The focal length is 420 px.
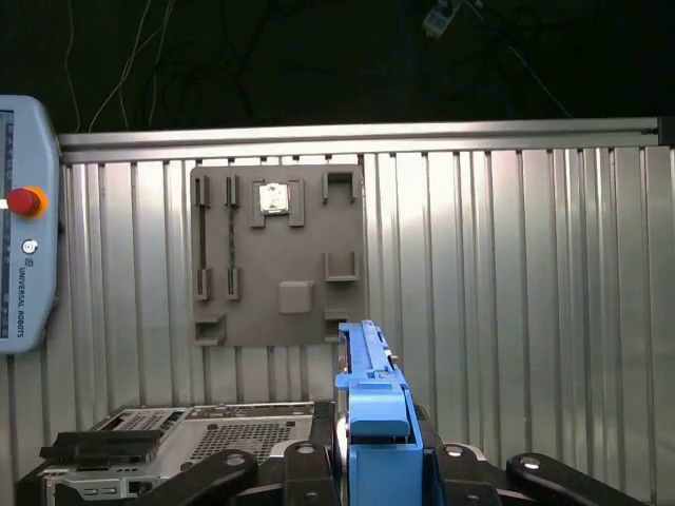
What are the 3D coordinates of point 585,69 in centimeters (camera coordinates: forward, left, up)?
(138.0, -83.0, 63.5)

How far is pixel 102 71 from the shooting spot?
1.332m

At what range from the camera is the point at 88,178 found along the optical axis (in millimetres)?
508

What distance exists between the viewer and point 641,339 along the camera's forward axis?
1.742 ft

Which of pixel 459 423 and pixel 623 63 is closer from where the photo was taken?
pixel 459 423

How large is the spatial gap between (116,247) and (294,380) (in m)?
0.274

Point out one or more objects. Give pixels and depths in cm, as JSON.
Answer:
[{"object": "grey fixture plate", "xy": [276, 253], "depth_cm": 50.6}, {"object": "disk", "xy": [369, 406], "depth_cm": 12.3}, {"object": "teach pendant", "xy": [21, 221], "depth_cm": 46.9}]

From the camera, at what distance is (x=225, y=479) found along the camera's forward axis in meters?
0.097

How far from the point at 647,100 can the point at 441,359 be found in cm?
141.5

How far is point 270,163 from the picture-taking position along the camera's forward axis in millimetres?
513

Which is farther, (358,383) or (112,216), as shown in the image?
(112,216)

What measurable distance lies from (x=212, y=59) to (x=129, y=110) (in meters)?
0.315

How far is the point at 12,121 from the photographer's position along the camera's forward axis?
1.540ft

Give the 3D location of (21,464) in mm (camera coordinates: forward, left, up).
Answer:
(507, 388, -253)

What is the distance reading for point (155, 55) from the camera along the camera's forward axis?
133.1 cm

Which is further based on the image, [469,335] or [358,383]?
[469,335]

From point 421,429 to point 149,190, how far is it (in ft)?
1.575

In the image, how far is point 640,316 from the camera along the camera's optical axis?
531 millimetres
